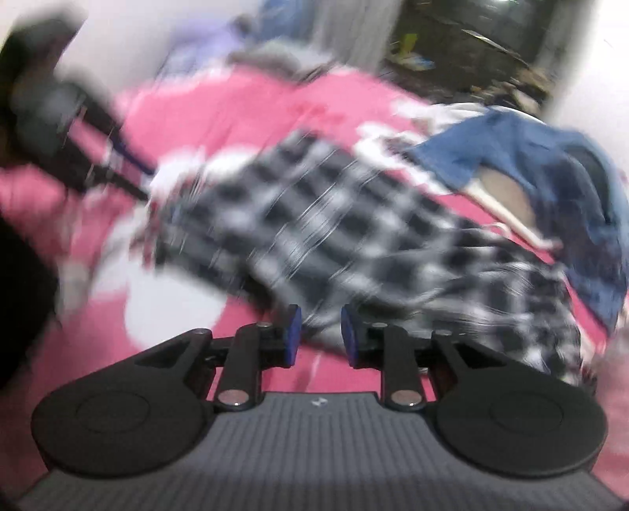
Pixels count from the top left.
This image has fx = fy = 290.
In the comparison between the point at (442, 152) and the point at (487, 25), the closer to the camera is the point at (442, 152).
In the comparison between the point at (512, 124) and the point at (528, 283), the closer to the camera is the point at (528, 283).
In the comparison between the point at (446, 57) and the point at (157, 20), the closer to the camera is the point at (157, 20).
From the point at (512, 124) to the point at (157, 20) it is 1.456 m.
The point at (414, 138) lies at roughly 0.575 m from the camera.
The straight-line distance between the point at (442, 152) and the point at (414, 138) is 0.108 m.
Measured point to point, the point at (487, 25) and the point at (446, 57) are 0.725 m apart.
